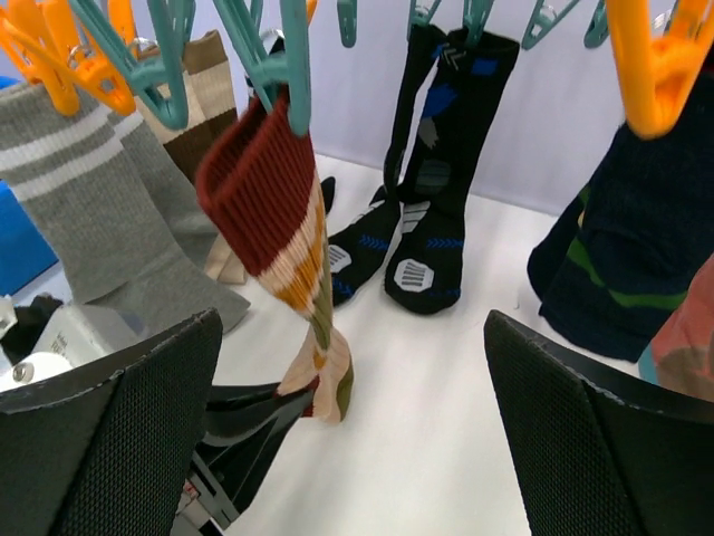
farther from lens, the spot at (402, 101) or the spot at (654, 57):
spot at (402, 101)
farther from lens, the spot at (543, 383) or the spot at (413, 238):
spot at (413, 238)
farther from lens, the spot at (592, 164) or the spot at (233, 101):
spot at (592, 164)
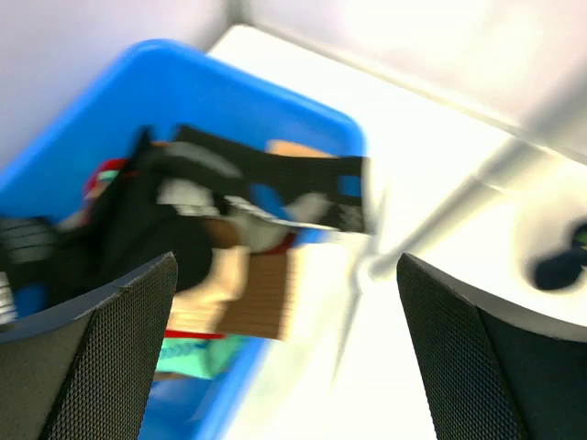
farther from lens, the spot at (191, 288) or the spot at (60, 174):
spot at (60, 174)
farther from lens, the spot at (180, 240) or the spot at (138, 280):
spot at (180, 240)
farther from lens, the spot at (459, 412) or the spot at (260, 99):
spot at (260, 99)
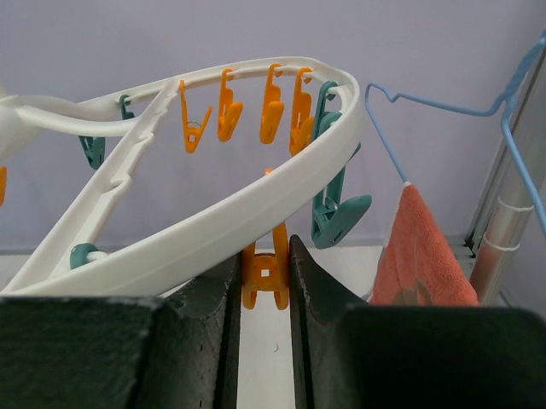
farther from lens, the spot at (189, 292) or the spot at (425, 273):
spot at (425, 273)
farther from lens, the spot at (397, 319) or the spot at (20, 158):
spot at (20, 158)
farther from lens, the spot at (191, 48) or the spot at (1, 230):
spot at (1, 230)
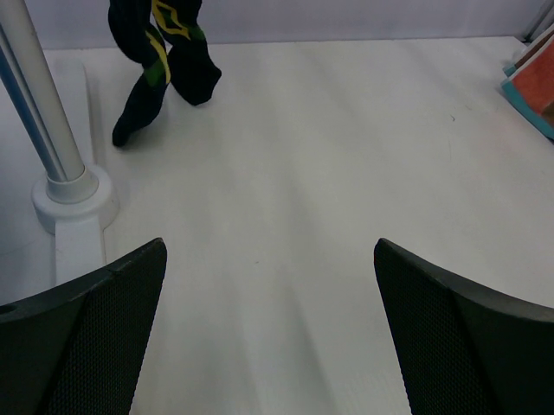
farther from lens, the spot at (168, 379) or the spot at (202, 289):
spot at (202, 289)
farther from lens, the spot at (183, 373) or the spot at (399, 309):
spot at (183, 373)
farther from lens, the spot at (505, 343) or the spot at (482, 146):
spot at (482, 146)
